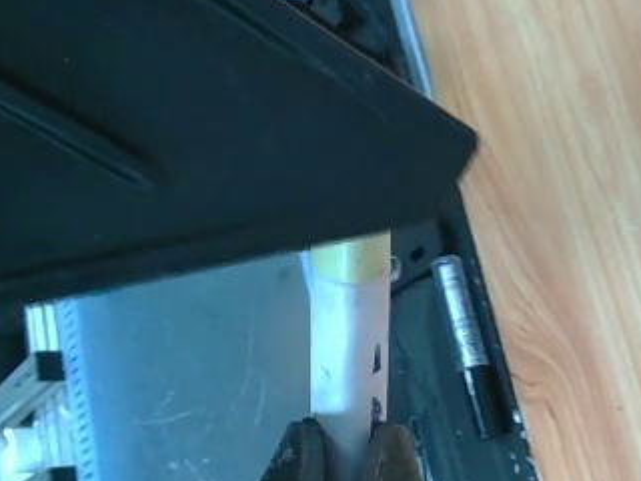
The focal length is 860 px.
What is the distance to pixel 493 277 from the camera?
1.331 ft

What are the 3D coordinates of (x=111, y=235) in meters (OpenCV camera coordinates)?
(-0.023, 0.000, 0.100)

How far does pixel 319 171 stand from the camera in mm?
100

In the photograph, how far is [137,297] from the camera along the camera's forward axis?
0.70 meters

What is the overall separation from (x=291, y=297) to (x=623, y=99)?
24.4cm

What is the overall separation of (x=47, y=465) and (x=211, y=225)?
0.80 m

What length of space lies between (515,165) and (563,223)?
0.136ft

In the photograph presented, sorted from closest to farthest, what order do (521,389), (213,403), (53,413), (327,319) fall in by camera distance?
1. (327,319)
2. (521,389)
3. (213,403)
4. (53,413)

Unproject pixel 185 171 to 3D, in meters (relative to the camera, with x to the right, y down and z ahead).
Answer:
(-0.015, -0.008, 0.100)

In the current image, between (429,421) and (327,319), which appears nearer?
(327,319)

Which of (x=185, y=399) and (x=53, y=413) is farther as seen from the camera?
(x=53, y=413)

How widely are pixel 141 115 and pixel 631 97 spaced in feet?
0.98

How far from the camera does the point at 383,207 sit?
101 millimetres

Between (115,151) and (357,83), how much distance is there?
0.03m

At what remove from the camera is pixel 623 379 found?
34.3 cm

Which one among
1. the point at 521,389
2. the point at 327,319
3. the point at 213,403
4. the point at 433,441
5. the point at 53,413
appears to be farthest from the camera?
the point at 53,413

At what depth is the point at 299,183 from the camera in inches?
3.94

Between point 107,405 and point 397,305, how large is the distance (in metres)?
0.37

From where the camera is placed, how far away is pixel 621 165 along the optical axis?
0.35 meters

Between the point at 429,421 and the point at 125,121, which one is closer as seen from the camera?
the point at 125,121

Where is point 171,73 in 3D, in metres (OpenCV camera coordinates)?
(-0.016, -0.018, 0.098)

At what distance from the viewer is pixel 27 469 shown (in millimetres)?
869

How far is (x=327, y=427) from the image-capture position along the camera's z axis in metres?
0.13
